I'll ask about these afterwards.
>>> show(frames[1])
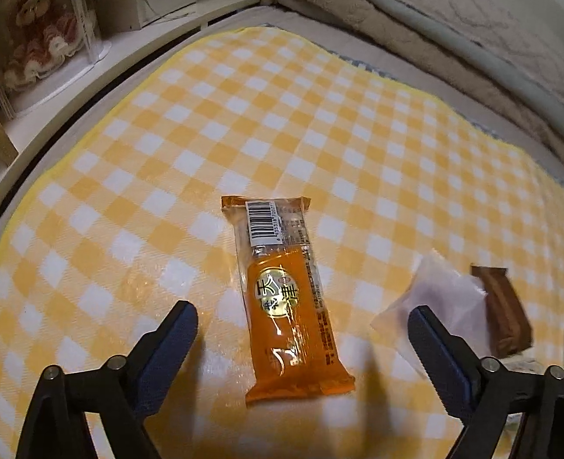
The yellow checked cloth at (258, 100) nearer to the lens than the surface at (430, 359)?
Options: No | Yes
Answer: No
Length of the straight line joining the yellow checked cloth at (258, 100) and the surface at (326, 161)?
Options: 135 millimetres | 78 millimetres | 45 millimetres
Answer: 78 millimetres
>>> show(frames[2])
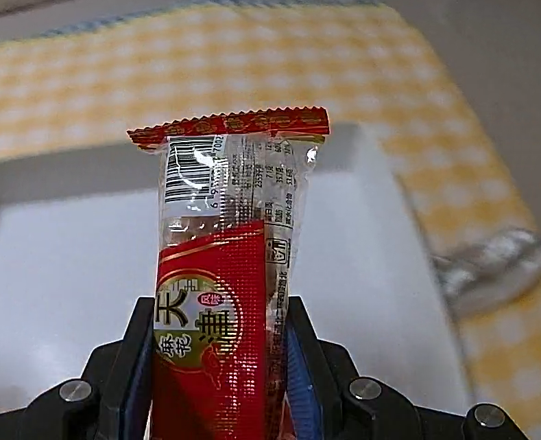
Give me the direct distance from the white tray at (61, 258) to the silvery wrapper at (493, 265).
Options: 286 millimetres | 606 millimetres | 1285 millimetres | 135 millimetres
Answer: 286 millimetres
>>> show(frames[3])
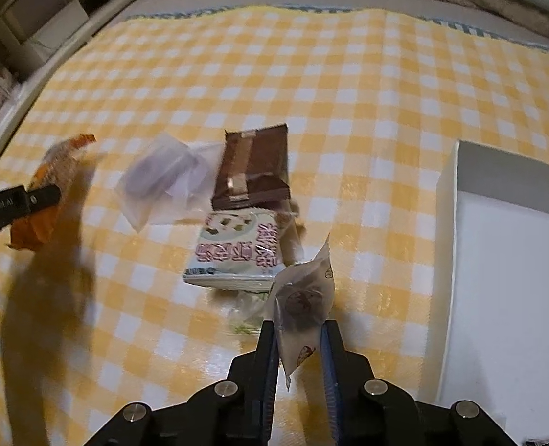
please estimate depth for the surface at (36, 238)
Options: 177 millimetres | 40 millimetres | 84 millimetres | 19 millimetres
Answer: 177 millimetres
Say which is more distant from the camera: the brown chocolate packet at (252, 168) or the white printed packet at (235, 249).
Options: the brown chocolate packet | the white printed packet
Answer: the brown chocolate packet
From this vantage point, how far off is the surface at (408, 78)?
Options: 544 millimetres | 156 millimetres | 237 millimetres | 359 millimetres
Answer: 237 millimetres
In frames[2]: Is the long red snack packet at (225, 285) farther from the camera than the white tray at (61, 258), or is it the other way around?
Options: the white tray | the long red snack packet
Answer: the white tray
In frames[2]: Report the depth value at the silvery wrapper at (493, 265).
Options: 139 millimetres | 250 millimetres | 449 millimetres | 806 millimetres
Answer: 250 millimetres
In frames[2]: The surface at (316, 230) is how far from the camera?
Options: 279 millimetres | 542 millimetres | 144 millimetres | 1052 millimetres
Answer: 279 millimetres
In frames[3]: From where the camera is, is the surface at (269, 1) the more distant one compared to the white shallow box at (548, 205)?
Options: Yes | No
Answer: Yes
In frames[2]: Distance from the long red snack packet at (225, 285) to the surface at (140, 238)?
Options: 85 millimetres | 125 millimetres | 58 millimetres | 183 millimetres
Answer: 183 millimetres
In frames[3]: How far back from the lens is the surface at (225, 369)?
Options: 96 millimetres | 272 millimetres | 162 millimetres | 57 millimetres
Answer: 162 millimetres
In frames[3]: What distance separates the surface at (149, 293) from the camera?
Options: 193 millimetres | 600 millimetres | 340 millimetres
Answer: 193 millimetres
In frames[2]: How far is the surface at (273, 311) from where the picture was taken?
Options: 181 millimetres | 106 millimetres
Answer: 106 millimetres
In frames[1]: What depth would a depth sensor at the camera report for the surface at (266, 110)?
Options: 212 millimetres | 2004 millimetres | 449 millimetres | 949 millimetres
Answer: 212 millimetres
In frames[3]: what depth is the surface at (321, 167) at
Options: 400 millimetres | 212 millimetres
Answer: 212 millimetres
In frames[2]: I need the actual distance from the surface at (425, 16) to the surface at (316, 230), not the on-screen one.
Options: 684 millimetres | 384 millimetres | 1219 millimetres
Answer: 384 millimetres
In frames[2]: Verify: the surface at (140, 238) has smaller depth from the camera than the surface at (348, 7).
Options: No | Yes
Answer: Yes
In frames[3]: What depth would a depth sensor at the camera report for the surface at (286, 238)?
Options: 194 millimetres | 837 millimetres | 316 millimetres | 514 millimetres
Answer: 194 millimetres
